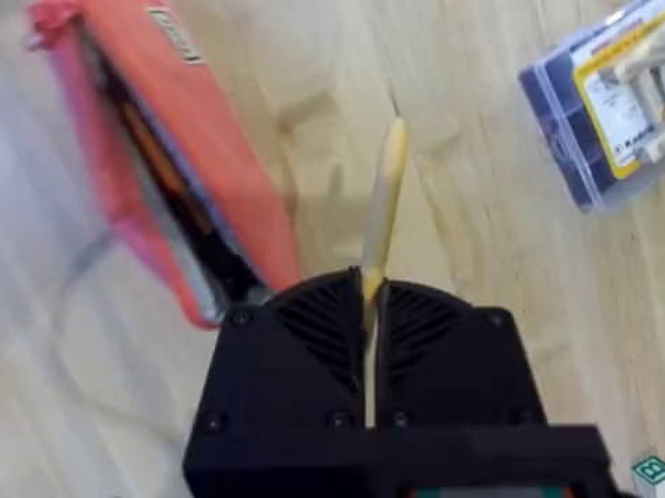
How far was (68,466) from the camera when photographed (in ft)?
1.203

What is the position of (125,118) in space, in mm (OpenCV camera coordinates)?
(-108, -69, 272)

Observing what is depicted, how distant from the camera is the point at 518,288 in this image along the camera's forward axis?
0.424m

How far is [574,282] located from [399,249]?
6.63 inches

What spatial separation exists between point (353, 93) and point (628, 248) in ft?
0.940

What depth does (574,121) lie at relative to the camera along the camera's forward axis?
1.225ft

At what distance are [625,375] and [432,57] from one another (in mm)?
344

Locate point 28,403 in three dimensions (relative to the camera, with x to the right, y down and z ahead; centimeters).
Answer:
(-20.3, 10.4, 35.5)

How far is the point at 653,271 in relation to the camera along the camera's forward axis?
45.3 cm

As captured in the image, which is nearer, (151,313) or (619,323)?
(151,313)

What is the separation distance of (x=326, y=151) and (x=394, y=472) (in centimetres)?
29.9

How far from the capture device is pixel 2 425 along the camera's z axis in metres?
0.353

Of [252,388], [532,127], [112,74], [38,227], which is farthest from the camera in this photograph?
[532,127]

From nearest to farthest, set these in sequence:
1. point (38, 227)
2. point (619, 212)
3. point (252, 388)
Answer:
point (252, 388) → point (38, 227) → point (619, 212)

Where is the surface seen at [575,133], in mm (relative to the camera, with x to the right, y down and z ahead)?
(186, -89, 376)

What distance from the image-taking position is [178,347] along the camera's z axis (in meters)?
0.371

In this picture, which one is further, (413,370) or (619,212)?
(619,212)

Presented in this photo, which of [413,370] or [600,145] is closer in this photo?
[413,370]

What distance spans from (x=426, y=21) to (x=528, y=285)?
9.09 inches

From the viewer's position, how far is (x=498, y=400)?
11.7 centimetres

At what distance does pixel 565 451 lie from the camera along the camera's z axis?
0.096 meters

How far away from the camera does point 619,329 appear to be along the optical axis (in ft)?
1.490

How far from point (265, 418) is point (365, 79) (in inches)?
12.04
